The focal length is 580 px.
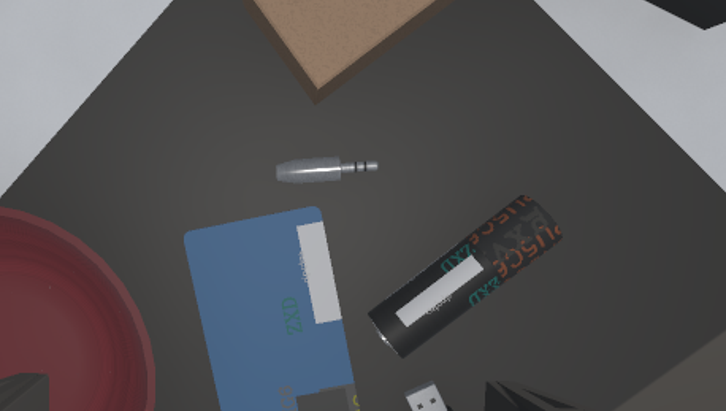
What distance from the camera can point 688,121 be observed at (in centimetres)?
23.4

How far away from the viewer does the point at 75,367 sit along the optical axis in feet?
0.680

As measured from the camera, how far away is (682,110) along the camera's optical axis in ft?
0.765

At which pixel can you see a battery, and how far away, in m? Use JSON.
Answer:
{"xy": [465, 275], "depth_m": 0.205}

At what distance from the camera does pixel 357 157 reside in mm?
220

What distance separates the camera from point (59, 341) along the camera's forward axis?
0.206 m

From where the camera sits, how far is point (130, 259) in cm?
21.2

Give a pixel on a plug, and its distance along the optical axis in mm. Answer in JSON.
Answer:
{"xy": [319, 169], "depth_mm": 210}

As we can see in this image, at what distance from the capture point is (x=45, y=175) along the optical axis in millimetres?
207

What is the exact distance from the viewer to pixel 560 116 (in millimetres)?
228

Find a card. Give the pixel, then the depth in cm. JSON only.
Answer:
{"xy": [273, 324], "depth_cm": 21.8}

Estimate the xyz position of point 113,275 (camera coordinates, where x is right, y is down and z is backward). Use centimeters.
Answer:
(-8.6, 2.4, -18.5)
